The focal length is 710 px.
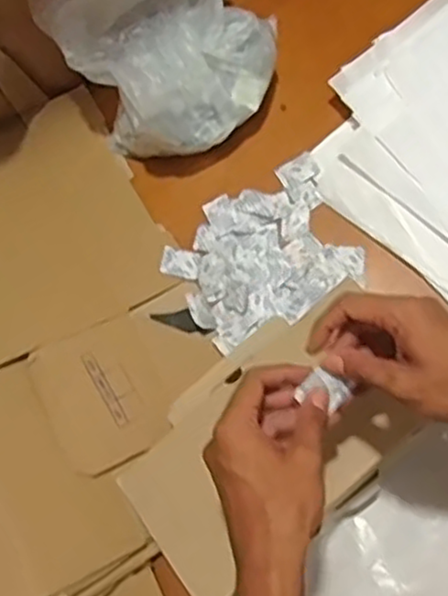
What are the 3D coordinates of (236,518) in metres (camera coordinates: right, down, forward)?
(0.008, 0.134, 0.429)

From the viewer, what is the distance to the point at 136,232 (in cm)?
83.4

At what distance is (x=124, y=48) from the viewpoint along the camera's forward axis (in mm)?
692

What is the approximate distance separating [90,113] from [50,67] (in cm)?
6.5

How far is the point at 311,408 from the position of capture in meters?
0.474

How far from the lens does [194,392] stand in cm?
64.7

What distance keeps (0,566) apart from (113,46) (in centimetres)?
49.5

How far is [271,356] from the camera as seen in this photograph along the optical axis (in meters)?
0.654

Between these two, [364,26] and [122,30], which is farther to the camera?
[364,26]

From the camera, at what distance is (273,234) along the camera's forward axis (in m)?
0.729

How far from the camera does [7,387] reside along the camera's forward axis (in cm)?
66.7

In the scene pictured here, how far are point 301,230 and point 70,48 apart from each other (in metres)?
0.288

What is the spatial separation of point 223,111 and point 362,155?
150mm

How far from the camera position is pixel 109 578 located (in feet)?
2.098

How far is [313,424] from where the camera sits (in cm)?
45.8

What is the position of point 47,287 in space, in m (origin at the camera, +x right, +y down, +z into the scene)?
(-0.200, -0.011, 0.805)

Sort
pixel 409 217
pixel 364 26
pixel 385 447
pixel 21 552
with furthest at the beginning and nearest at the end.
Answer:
pixel 364 26
pixel 409 217
pixel 21 552
pixel 385 447

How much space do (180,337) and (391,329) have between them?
318 millimetres

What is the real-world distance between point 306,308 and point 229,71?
0.827ft

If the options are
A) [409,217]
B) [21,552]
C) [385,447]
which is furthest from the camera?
[409,217]

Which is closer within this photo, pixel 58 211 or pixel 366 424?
pixel 366 424

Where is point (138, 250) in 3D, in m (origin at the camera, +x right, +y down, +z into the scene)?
(-0.100, -0.056, 0.835)

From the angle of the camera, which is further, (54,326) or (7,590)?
(54,326)
